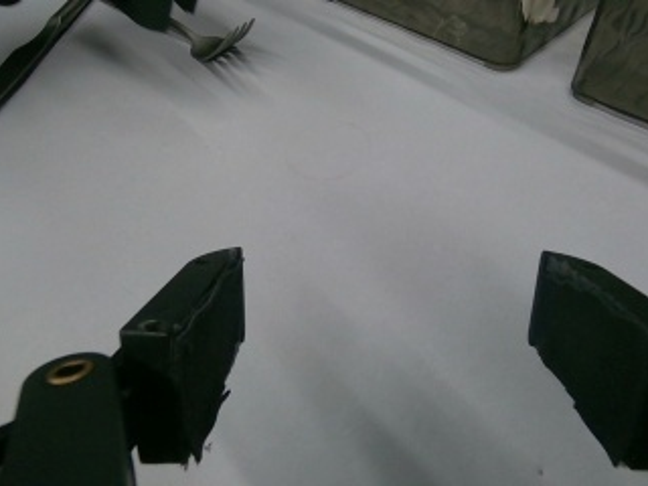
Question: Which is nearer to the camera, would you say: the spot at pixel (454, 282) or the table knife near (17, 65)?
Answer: the spot at pixel (454, 282)

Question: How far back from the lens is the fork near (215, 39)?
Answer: 27.2 centimetres

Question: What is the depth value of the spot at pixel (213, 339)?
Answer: 8.1 centimetres

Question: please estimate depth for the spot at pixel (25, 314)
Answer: 17.1 centimetres

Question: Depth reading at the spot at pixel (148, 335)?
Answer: 6.6 centimetres

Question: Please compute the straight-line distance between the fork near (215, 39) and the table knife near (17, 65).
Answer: 12.7 centimetres

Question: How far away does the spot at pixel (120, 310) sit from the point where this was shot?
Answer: 16.6 centimetres

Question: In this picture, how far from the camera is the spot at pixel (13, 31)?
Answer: 32.5 centimetres

